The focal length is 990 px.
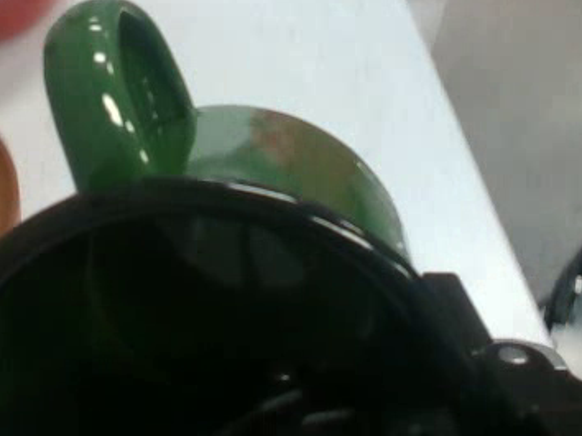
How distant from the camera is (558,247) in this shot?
3.840 feet

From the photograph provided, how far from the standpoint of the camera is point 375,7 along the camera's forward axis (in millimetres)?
570

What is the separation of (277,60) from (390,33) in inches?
2.63

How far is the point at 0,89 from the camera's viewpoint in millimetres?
538

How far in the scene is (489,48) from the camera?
132.5 centimetres

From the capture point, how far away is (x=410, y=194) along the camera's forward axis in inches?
19.78

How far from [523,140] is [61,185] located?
2.801ft

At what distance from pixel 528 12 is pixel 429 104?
0.891 metres

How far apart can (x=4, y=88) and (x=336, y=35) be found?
0.615 ft

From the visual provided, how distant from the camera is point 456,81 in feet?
4.263

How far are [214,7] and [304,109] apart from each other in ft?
0.301

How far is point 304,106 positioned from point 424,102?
2.53 inches

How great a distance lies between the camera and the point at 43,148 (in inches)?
20.33

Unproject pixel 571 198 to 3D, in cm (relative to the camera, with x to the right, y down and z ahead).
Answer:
(33.3, -2.5, 120.6)

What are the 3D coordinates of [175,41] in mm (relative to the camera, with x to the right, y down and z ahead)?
(-66, -100, 555)

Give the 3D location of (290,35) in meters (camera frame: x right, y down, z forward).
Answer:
(0.000, -0.104, 0.559)

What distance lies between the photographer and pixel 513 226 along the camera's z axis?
118.9 centimetres

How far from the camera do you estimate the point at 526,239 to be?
46.37 inches
